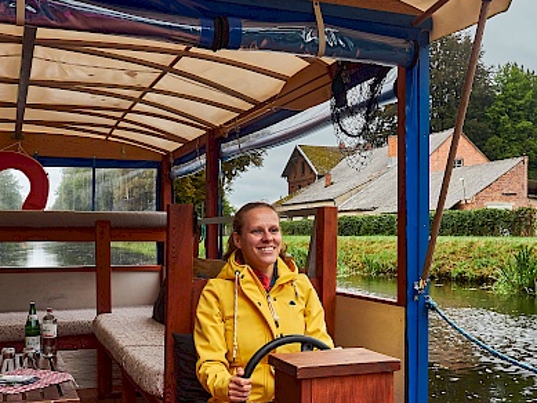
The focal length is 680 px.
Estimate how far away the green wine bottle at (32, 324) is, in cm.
453.1
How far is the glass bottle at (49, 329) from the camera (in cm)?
479.9
